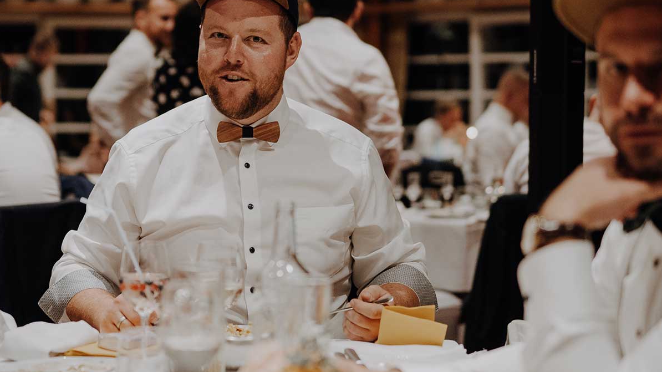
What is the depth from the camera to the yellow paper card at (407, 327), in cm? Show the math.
Edge pixels: (379, 324), (446, 325)
Actual size parallel to the image plane ~ 13.7 cm
Size in the image = sqrt((446 - 379)**2 + (325 - 324)**2) = 67 px
Focal length ~ 990 px
Distance = focal length * actual size / size in the image = 990 * 13.7 / 67 = 202.4 cm
